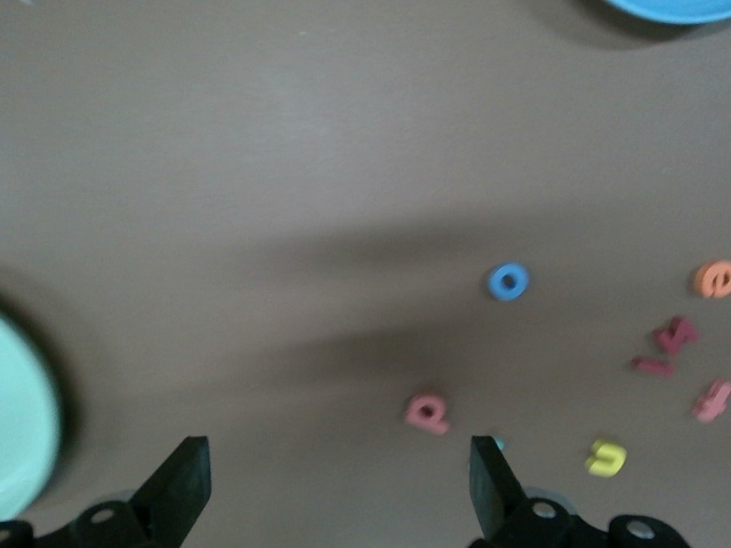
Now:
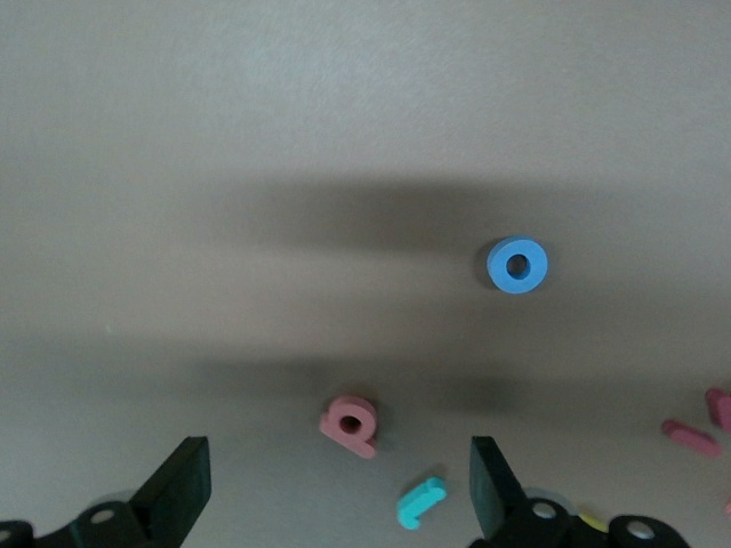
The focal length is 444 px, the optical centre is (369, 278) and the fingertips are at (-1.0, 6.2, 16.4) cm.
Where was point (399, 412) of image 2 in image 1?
[459, 396]
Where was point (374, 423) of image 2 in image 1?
[443, 406]
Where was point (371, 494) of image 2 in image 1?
[451, 461]
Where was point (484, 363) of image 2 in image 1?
[503, 351]
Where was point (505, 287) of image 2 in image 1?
[502, 297]
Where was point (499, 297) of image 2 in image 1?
[500, 304]
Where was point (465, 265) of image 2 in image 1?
[474, 288]
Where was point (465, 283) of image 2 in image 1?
[476, 300]
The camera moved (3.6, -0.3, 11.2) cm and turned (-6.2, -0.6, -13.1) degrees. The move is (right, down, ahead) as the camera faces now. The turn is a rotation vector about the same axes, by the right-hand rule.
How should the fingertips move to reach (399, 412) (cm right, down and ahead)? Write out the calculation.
Match in image 1: (459, 396)
Lens distortion: small
With the camera's turn undone = (459, 396) rotated by (6.2, 0.6, 13.1) degrees = (438, 364)
Disparity in y = 364 - 412 = -48 px
Pixels from centre = 364 - 278 = 86 px
Depth = (focal length * move down - pixels from centre * move ahead) / disparity = (444 * (-0.3) - 86 * 11.2) / (-48) = (-133.2 - 963.2) / (-48) = -1096.4 / (-48) = 22.8 cm
Right of the camera = (x - centre x) * depth / focal length = (399 - 369) * 22.8 / 444 = 1.5 cm
Down from the camera = (y - centre y) * depth / focal length = (412 - 278) * 22.8 / 444 = 6.9 cm
Offset = (right, down, depth) - fingertips = (1.5, 6.9, 22.8) - (-1.0, 6.2, 16.4) = (2.5, 0.7, 6.4) cm
Between the fingers? no
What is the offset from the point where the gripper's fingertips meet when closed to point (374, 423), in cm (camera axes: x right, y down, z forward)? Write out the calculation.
Match in image 1: (443, 406)
Lens distortion: small
With the camera's turn undone = (443, 406) rotated by (6.2, 0.6, 13.1) degrees = (421, 369)
Disparity in y = 369 - 423 = -54 px
Pixels from centre = 369 - 278 = 91 px
Depth = (focal length * move down - pixels from centre * move ahead) / disparity = (444 * (-0.3) - 91 * 11.2) / (-54) = (-133.2 - 1019.2) / (-54) = -1152.4 / (-54) = 21.3 cm
Right of the camera = (x - centre x) * depth / focal length = (374 - 369) * 21.3 / 444 = 0.2 cm
Down from the camera = (y - centre y) * depth / focal length = (423 - 278) * 21.3 / 444 = 7.0 cm
Offset = (right, down, depth) - fingertips = (0.2, 7.0, 21.3) - (-1.0, 6.2, 16.4) = (1.2, 0.8, 4.9) cm
Between the fingers? no
